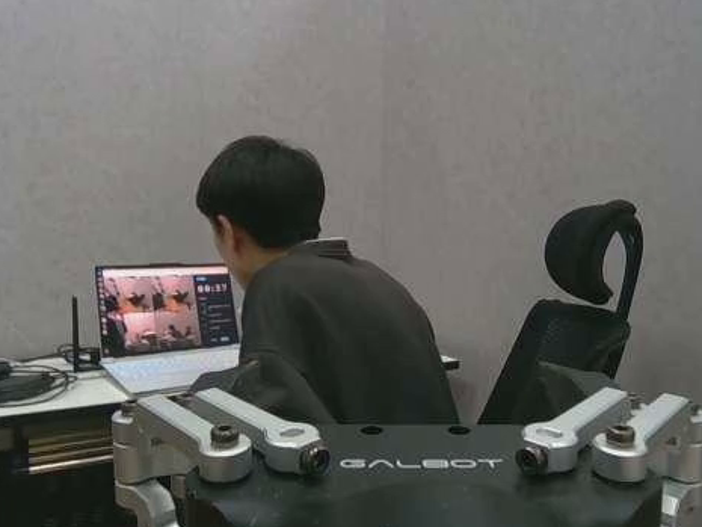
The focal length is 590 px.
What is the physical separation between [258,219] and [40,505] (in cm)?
102.2

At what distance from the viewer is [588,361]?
0.830 meters

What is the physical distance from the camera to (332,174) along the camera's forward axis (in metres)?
1.982

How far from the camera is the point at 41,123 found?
1.587m

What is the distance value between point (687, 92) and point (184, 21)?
1.374m

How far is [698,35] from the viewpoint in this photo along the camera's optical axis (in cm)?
108.8

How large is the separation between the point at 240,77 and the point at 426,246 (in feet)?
2.587

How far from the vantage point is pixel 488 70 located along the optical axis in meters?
1.601

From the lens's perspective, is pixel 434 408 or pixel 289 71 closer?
pixel 434 408

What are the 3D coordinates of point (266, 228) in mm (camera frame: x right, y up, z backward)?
(-132, 56, -941)

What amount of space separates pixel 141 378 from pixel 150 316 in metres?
0.223

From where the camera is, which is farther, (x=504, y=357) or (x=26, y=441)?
(x=504, y=357)

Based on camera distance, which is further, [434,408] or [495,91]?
[495,91]

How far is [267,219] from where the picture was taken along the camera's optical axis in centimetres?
93.5

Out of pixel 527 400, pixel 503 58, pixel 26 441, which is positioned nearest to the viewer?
pixel 527 400

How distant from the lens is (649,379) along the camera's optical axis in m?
1.198

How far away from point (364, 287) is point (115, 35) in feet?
4.074

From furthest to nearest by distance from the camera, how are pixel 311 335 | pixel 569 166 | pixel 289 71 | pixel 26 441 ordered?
pixel 289 71 > pixel 569 166 > pixel 26 441 > pixel 311 335

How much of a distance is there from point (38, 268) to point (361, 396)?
3.867 feet

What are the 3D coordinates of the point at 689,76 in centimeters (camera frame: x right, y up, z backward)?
(65.9, 36.5, -110.6)

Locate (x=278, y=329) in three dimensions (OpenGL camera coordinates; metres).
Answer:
(-0.094, -0.086, -0.784)

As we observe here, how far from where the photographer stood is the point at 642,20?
1.190 metres

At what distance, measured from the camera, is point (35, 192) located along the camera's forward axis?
5.214 ft
